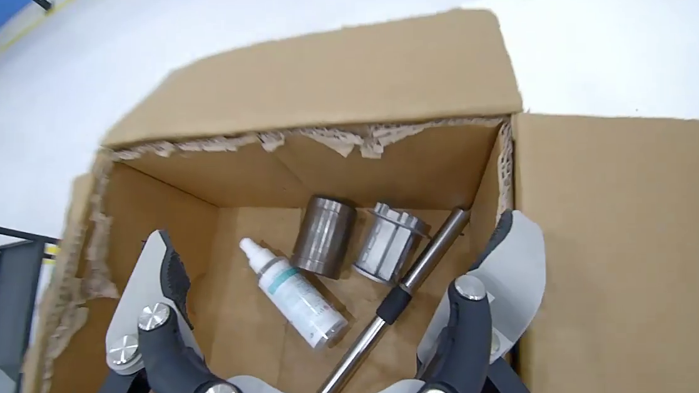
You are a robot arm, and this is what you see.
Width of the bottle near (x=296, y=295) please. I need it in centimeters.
I'd estimate 4 centimeters.

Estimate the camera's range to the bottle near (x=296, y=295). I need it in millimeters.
Somewhere near 273 millimeters.

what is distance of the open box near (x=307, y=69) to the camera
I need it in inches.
Depth: 8 inches.

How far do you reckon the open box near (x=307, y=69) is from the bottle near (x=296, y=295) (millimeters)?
I get 188 millimeters.

